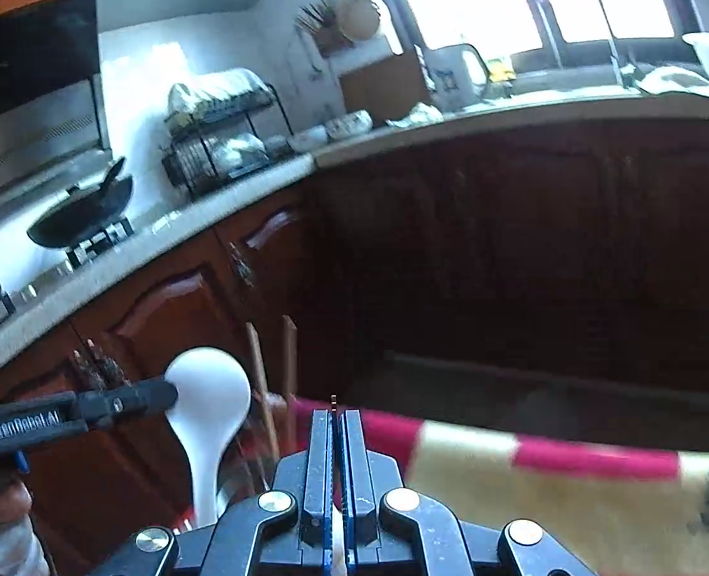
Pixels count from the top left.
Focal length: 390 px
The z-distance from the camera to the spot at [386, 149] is 96 centimeters.
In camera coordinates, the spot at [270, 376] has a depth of 102 centimeters.
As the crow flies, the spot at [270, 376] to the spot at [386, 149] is 67 centimeters.
